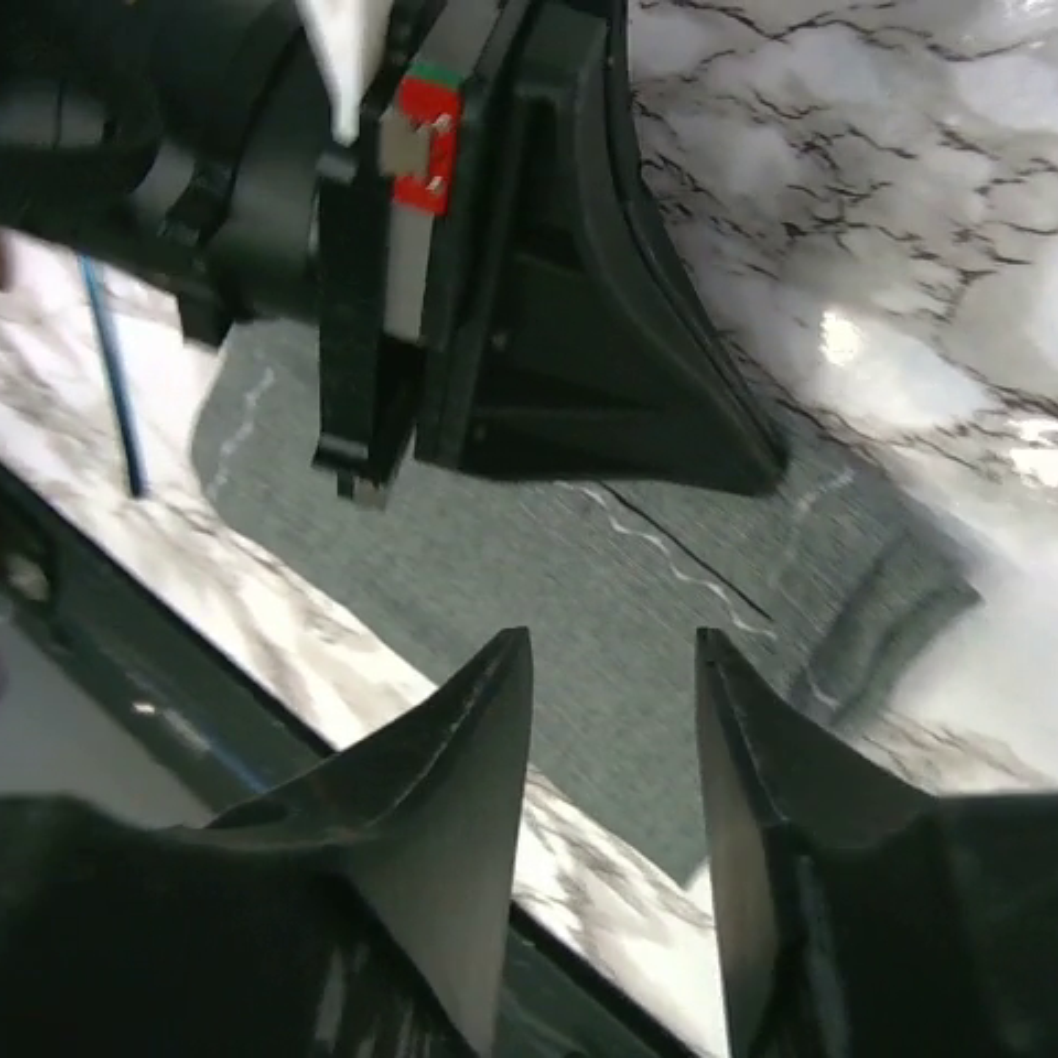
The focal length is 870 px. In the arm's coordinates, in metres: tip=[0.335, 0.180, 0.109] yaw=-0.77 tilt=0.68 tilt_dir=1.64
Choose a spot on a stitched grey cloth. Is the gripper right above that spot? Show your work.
Stitched grey cloth: pixel (825, 578)
Going straight down, the gripper lands at: (817, 468)
Offset right in the image ≈ 0.008 m
Offset up in the image ≈ -0.024 m
Image right, in the arm's axes = (cos(yaw), sin(yaw)) = (cos(-0.77), sin(-0.77)) = (0.718, -0.696)
Image up, in the arm's axes = (-sin(yaw), cos(yaw)) = (0.696, 0.718)
Move = offset right · image right + offset up · image up = 0.008 · (0.718, -0.696) + (-0.024) · (0.696, 0.718) = (-0.011, -0.023) m
New position = tip + move = (0.335, 0.180) + (-0.011, -0.023) = (0.324, 0.157) m
Length of the move = √((-0.011)² + (-0.023)²) = 0.025 m
Lined up (within 0.02 m)? 0.025 ≥ 0.02, so no
